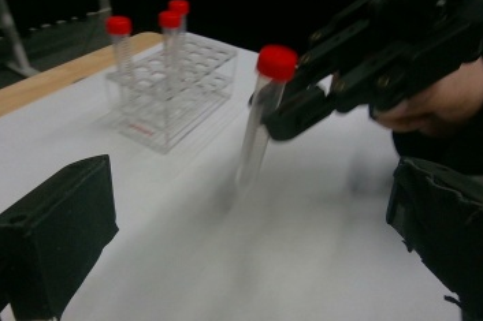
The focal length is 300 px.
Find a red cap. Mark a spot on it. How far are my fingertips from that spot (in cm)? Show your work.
Where the fingertips would meet: at (248, 177), depth ≈ 11.4 cm
Red cap: at (278, 58), depth ≈ 15.8 cm
Forward = object depth - fingertip depth = 15.8 - 11.4 = 4.4 cm
Right of the fingertips ≈ 2.0 cm
Down from the fingertips ≈ -6.0 cm
Straight-line distance = sqrt(forward^2 + right^2 + down^2) = sqrt(4.4^2 + 2.0^2 + (-6.0)^2) = 7.7 cm
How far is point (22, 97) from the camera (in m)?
0.428
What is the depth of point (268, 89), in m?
0.167
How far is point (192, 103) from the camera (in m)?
0.395
